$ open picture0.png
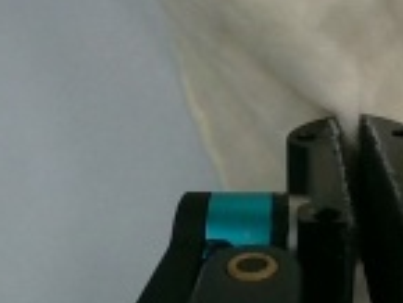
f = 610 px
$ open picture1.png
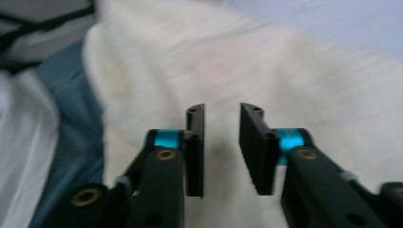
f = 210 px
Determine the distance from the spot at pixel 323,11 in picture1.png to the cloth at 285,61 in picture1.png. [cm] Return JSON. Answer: {"estimate_cm": 6.1}
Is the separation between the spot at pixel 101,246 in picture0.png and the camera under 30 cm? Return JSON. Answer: {"estimate": true}
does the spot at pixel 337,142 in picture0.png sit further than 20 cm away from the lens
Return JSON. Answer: {"estimate": false}
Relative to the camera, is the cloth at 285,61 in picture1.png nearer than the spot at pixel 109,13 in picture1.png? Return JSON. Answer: {"estimate": true}
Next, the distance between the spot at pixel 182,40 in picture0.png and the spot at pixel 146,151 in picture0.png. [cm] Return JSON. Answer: {"estimate_cm": 2.8}
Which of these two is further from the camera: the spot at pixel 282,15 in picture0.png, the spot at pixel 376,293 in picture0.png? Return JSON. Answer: {"estimate": "spot at pixel 282,15 in picture0.png"}
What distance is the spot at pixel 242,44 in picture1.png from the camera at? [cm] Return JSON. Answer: {"estimate_cm": 16.9}
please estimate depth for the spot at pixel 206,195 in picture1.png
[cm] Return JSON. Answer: {"estimate_cm": 12.3}
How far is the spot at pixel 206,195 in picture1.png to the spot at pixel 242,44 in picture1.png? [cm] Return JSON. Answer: {"estimate_cm": 11.9}
